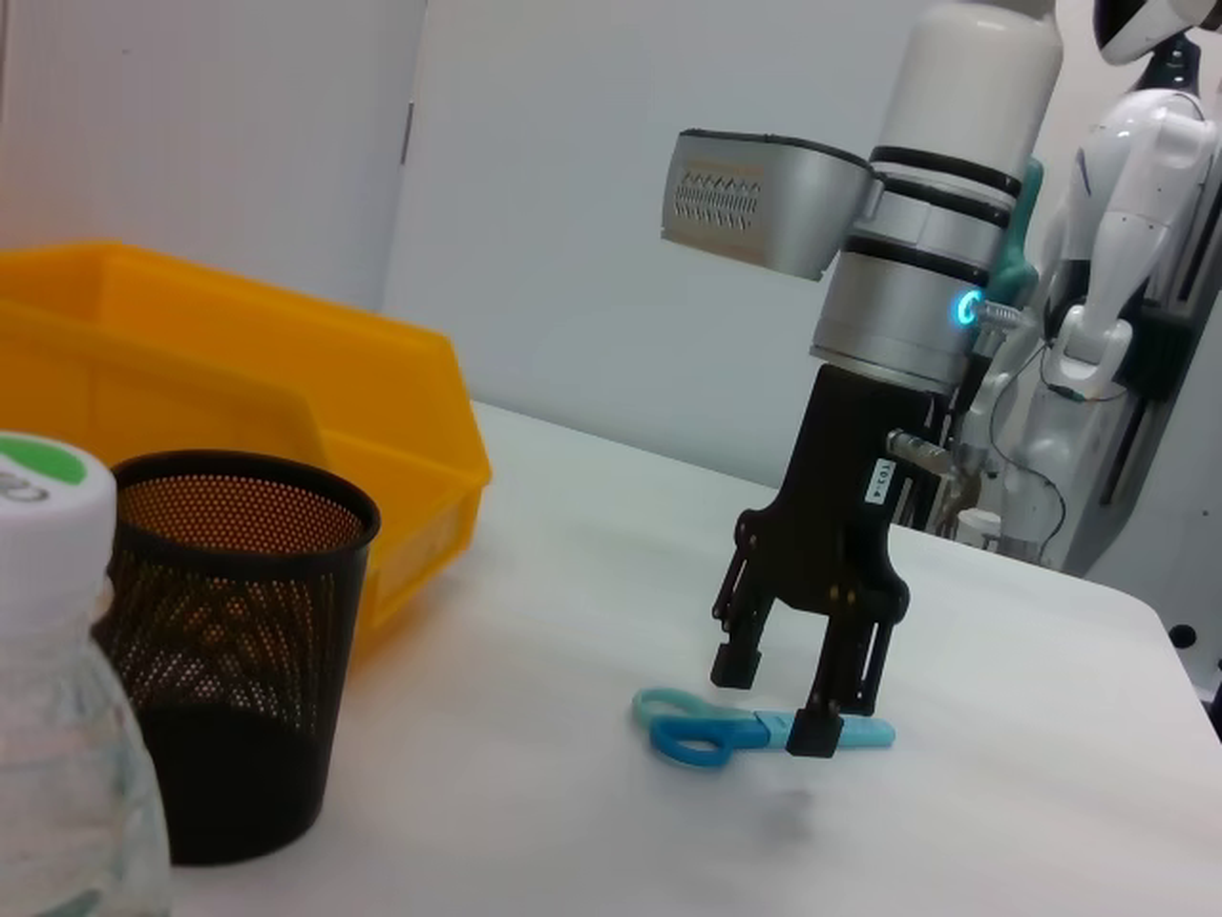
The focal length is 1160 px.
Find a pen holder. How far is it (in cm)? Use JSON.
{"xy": [222, 635], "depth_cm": 33.1}
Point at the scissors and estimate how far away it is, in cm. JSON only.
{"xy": [697, 734], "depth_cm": 47.9}
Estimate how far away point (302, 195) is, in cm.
75.9
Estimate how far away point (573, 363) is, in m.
0.888
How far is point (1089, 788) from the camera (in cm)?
52.0
